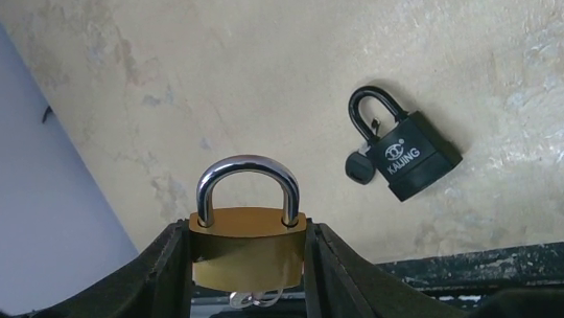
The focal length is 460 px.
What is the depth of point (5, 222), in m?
0.712
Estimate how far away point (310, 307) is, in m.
0.124
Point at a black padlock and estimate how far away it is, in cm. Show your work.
Position in the image: (413, 156)
Edge pixels: (364, 85), (432, 182)
Apparent size = sqrt((432 - 364)^2 + (182 - 85)^2) = 118 px
Actual size ≈ 8.6 cm
Depth = focal length * actual size / apparent size = 460 * 8.6 / 118 = 33.5 cm
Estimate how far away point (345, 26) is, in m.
0.344
